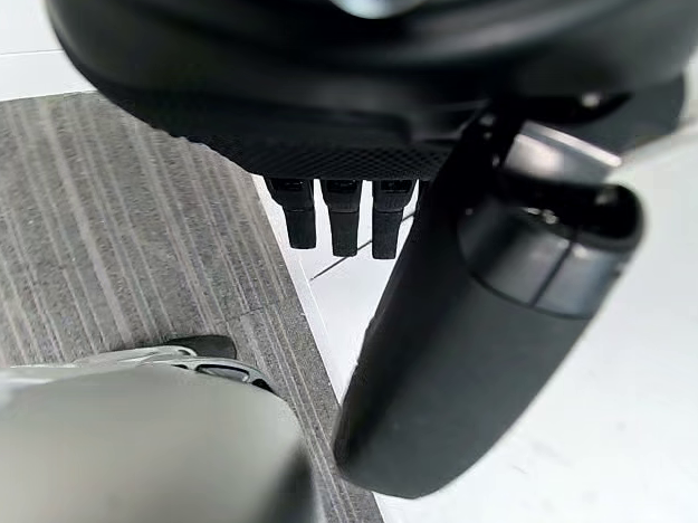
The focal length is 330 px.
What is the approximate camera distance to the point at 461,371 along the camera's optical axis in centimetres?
5.9

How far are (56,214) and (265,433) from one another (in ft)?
2.09

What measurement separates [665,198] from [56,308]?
0.70 m

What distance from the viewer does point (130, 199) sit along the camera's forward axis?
581mm

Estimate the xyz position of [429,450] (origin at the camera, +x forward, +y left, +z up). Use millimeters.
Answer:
(71, -18, -42)

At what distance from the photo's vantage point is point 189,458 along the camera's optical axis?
74 mm

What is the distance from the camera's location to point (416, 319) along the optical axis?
6.0 centimetres

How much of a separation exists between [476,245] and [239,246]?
24.48 inches

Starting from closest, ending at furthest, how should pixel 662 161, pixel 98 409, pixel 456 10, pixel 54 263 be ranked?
pixel 456 10 → pixel 98 409 → pixel 662 161 → pixel 54 263

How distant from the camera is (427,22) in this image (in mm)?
39

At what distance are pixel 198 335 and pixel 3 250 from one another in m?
0.30

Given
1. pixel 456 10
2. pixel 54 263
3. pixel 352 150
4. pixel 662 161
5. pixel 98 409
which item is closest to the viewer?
pixel 456 10

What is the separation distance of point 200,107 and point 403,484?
9.0 cm

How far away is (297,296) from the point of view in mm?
651

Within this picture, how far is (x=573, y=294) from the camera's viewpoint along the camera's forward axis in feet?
0.16

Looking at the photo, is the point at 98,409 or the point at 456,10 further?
the point at 98,409

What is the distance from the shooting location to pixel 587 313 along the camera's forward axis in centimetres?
5.0

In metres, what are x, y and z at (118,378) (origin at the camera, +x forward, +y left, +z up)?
(0.107, 0.073, -0.037)

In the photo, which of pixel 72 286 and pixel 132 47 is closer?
pixel 132 47

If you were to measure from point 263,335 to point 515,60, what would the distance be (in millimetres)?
624

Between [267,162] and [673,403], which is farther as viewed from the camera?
[673,403]

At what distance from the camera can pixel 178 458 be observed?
7.3 centimetres

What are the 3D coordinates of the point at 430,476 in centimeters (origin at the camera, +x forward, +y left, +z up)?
(7.6, -2.0, -5.1)
